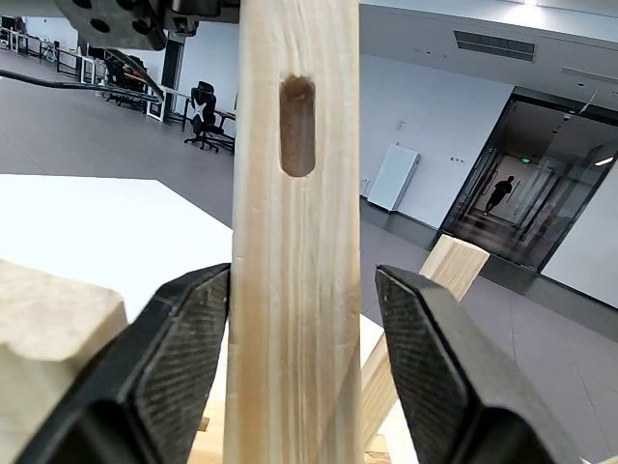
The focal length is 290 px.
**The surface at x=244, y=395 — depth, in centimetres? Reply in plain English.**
From where the picture was taken, the surface at x=244, y=395 is about 9.0 cm away.

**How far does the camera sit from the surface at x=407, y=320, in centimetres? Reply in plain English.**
The distance from the camera to the surface at x=407, y=320 comes out to 7.9 cm.

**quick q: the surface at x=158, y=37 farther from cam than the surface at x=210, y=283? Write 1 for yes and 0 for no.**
1

